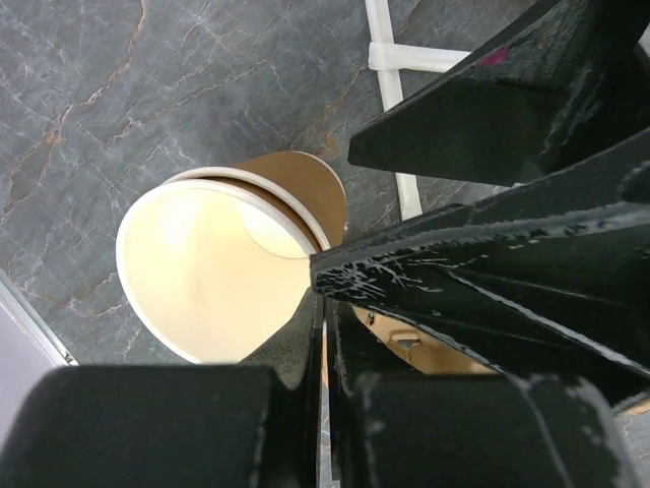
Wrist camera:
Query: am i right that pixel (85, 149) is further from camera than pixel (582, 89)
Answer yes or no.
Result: yes
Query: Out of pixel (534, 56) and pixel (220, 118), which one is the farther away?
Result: pixel (220, 118)
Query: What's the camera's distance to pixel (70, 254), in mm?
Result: 288 mm
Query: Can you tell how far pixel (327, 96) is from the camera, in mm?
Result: 239 mm
